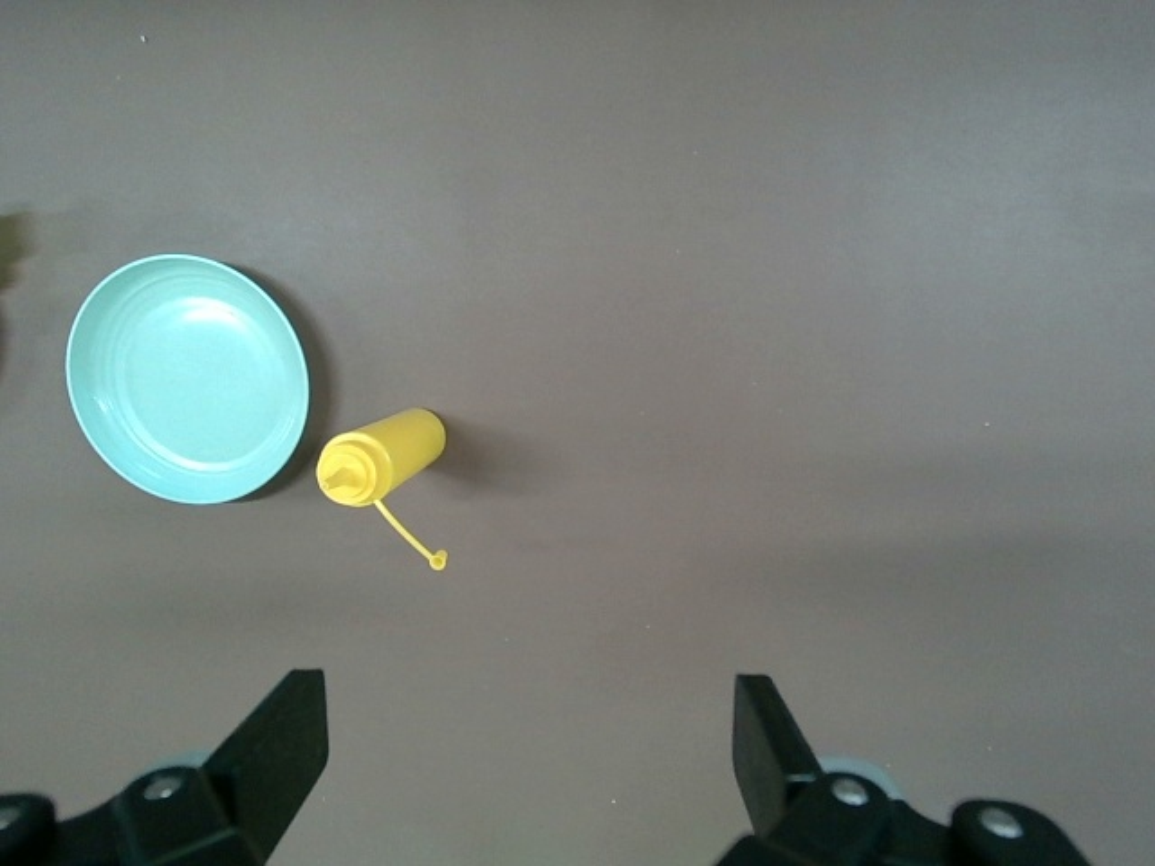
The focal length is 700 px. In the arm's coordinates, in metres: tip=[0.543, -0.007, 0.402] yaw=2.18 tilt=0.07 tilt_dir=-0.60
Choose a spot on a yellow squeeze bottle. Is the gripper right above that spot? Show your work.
Yellow squeeze bottle: pixel (367, 460)
Where the gripper would land: (598, 438)
Error right in the picture ≈ -0.135 m
Error up in the picture ≈ 0.009 m, after correcting for the viewing angle (in raw pixels, the point is below the landing spot)
Picture right, in the arm's axes = (cos(yaw), sin(yaw)) = (cos(2.18), sin(2.18)) = (-0.572, 0.820)
Picture up, in the arm's axes = (-sin(yaw), cos(yaw)) = (-0.820, -0.572)
Move = error right · picture right + error up · picture up = -0.135 · (-0.572, 0.820) + 0.009 · (-0.820, -0.572) = (0.070, -0.116) m
Target = tip + move = (0.543, -0.007) + (0.070, -0.116) = (0.613, -0.123) m
Distance to move = √(0.070² + (-0.116)²) = 0.135 m
Lined up (within 0.02 m)? 0.135 ≥ 0.02, so no
